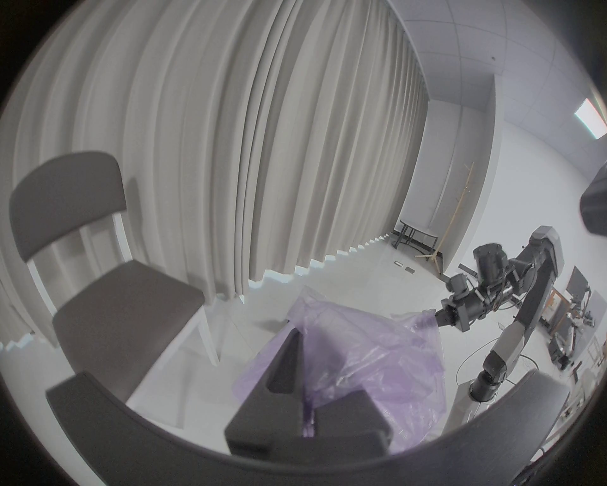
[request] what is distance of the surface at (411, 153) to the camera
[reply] 208.7 centimetres.
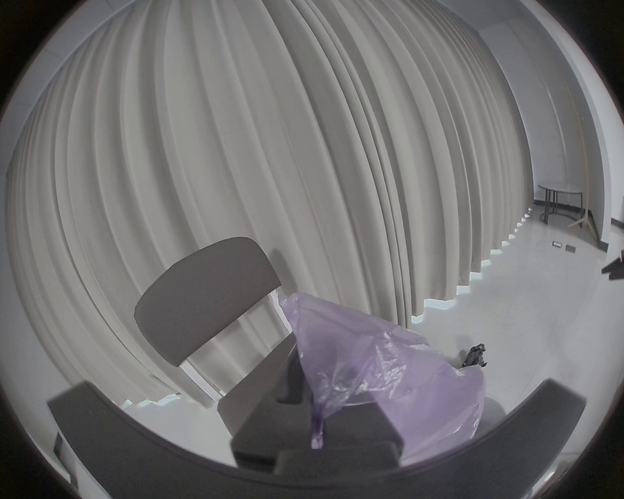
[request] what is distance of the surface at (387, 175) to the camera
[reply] 55.8 centimetres.
